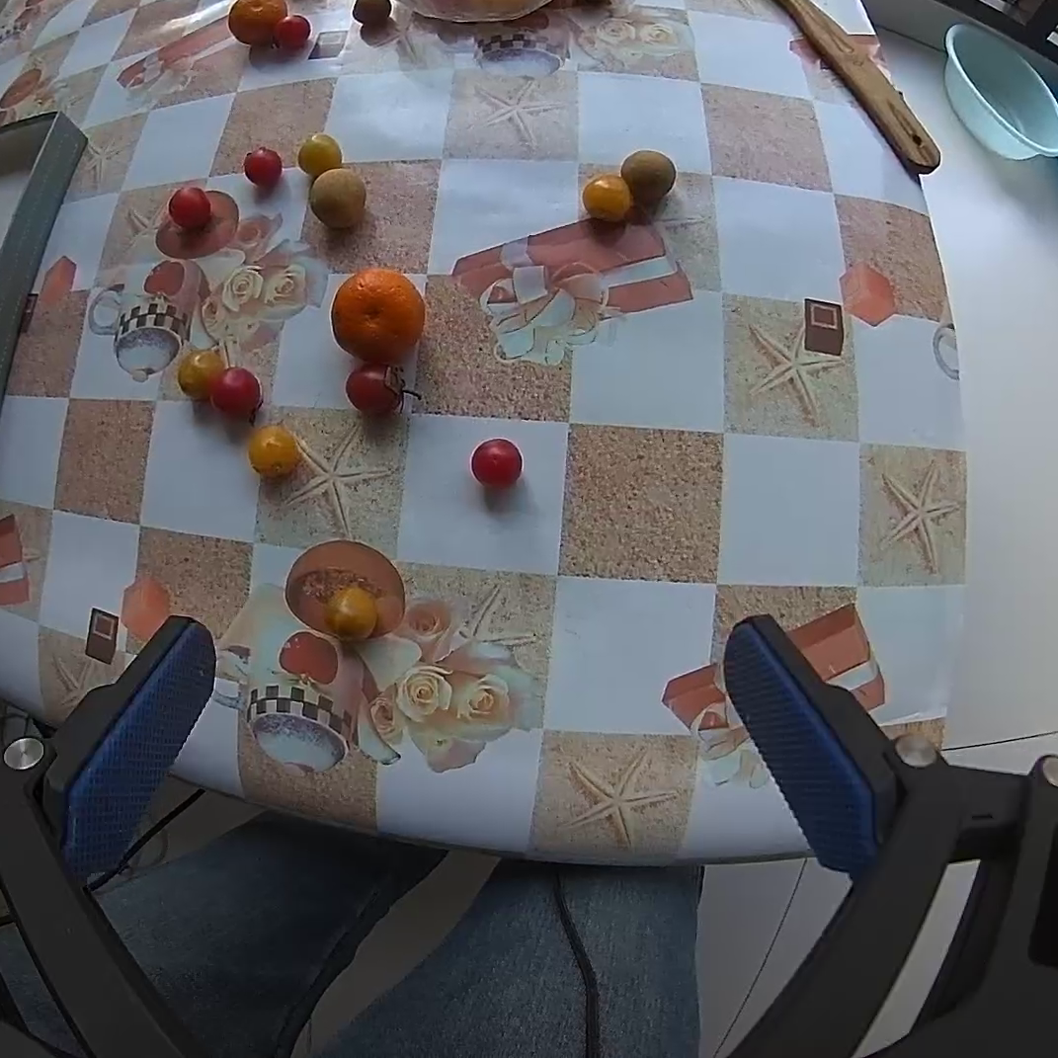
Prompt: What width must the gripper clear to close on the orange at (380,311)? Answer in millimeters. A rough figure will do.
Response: 38

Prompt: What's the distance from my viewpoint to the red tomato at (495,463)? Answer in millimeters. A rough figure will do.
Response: 235

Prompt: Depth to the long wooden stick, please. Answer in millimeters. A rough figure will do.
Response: 241

